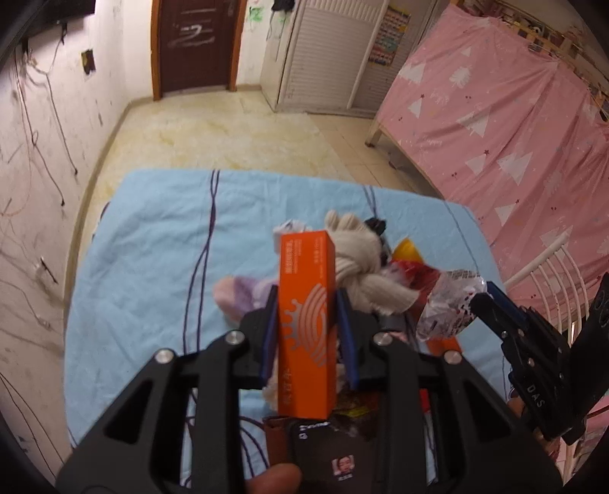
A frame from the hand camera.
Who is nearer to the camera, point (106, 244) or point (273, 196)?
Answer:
point (106, 244)
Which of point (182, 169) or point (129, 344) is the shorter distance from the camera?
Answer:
point (129, 344)
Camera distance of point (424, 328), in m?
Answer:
0.155
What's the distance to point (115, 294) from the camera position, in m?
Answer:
0.162
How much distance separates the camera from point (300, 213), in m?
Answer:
0.269
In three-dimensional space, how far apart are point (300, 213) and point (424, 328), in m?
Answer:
0.180
